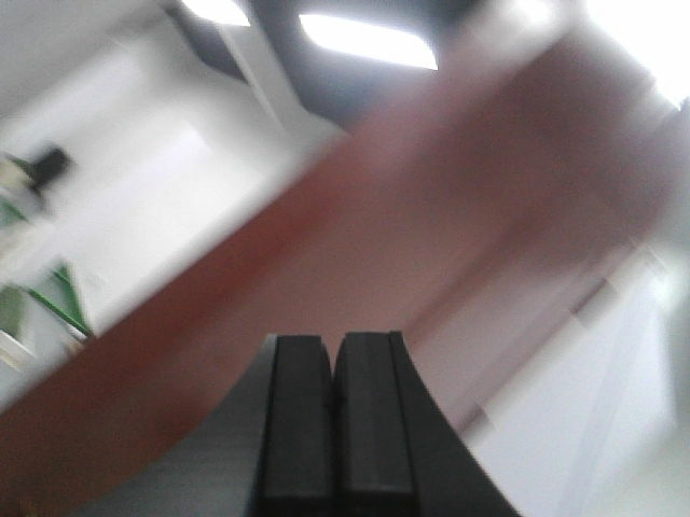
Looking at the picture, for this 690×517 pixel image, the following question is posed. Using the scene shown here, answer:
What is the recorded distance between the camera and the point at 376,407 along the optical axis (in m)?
0.088

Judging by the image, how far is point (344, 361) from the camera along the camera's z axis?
0.330ft

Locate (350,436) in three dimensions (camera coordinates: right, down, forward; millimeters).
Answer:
(3, 30, 80)

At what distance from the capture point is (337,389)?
0.311 feet

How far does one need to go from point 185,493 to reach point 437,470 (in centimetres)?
3.5

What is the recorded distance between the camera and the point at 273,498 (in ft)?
0.235

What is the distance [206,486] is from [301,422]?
1.7 centimetres

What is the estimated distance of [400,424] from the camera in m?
0.084

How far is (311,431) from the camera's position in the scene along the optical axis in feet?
0.273

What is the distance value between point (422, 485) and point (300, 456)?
0.058 ft

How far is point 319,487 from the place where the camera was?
73mm

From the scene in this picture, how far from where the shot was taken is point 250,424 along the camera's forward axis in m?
0.083

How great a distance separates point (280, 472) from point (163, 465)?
0.054ft

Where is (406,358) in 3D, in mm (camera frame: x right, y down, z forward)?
(14, 24, 104)

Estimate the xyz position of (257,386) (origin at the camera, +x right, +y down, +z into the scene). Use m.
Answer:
(-0.013, 0.026, 0.094)

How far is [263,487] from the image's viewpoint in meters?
0.073
